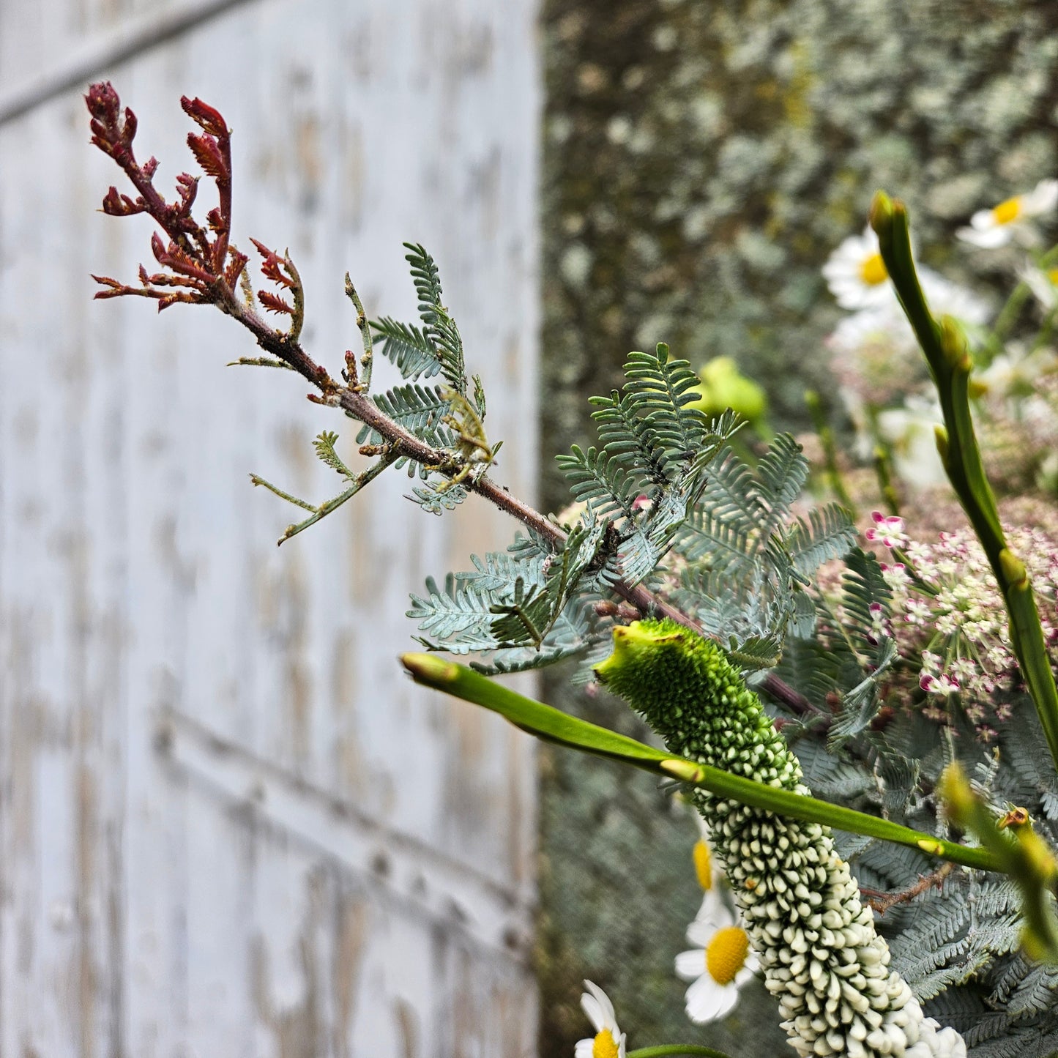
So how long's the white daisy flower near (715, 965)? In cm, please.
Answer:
2.3 centimeters
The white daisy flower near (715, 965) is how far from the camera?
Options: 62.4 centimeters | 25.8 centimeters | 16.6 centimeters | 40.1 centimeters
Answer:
25.8 centimeters
